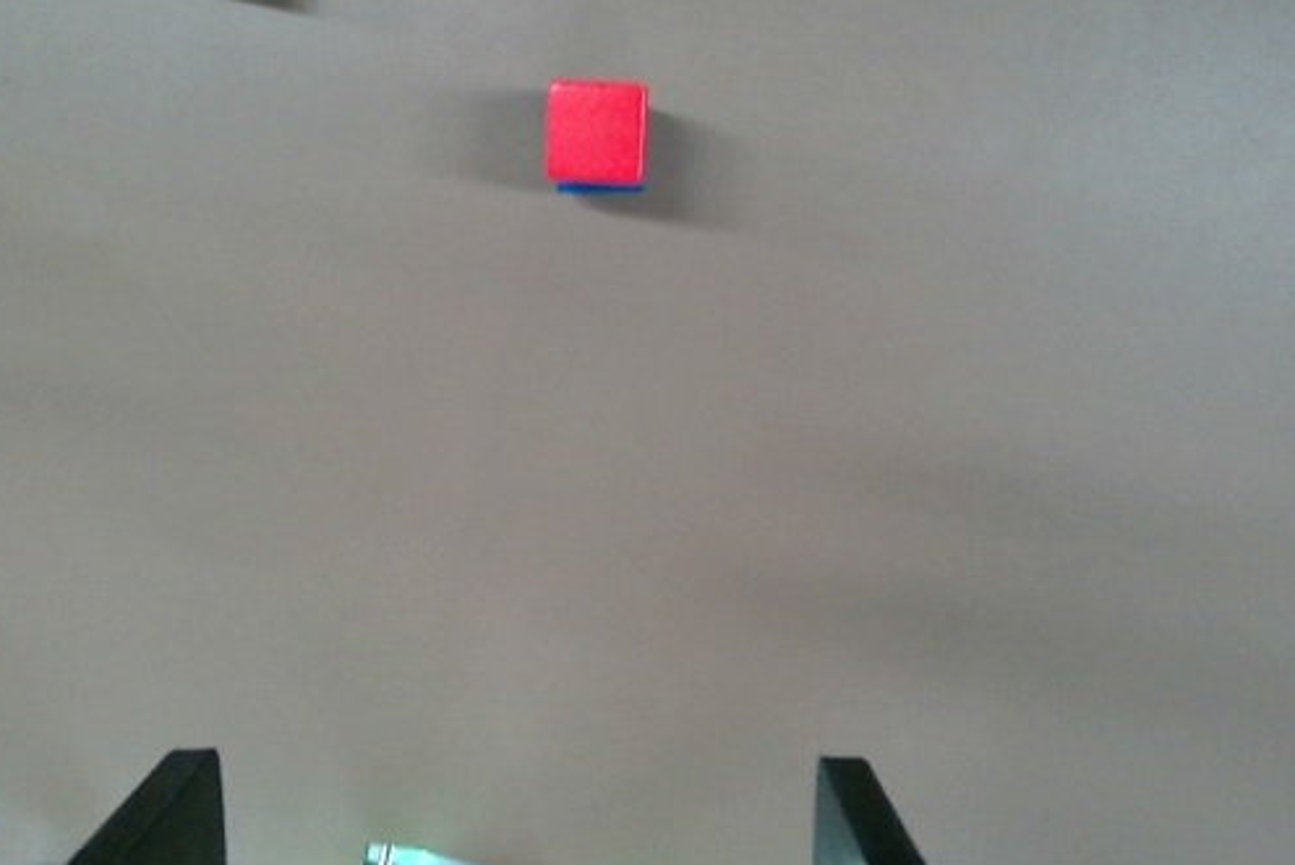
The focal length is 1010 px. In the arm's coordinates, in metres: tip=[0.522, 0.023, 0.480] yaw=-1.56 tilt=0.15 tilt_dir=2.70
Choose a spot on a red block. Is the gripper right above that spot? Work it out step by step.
Red block: pixel (599, 116)
Going straight down, the gripper lands at: (622, 317)
Offset right in the image: about -0.009 m
Offset up in the image: about 0.118 m
Image right, in the arm's axes = (cos(yaw), sin(yaw)) = (cos(-1.56), sin(-1.56)) = (0.011, -1.000)
Image up, in the arm's axes = (-sin(yaw), cos(yaw)) = (1.000, 0.011)
Move = offset right * image right + offset up * image up = -0.009 * (0.011, -1.000) + 0.118 * (1.000, 0.011) = (0.118, 0.010) m
Goal = tip + move = (0.522, 0.023) + (0.118, 0.010) = (0.640, 0.033) m
Distance to move = sqrt(0.118^2 + 0.010^2) = 0.118 m
Lined up (within 0.02 m)? 0.118 >= 0.02, so no
